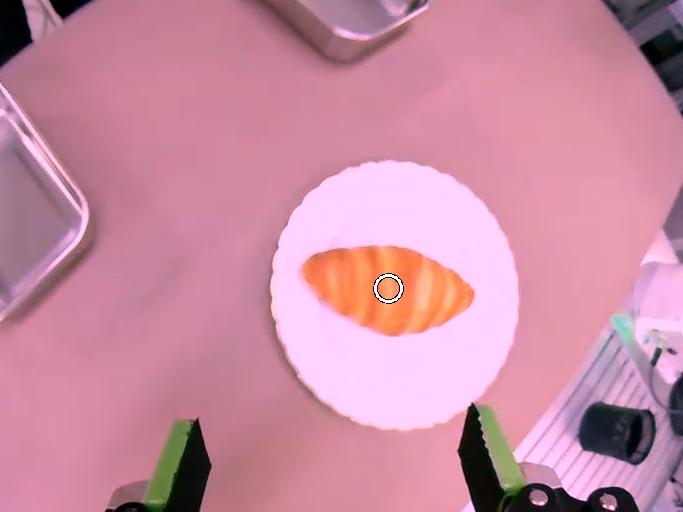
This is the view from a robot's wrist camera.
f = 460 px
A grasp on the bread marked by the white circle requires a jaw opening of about 6.9 centimeters.
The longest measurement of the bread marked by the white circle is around 11.7 centimeters.
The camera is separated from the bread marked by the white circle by 33.3 centimeters.
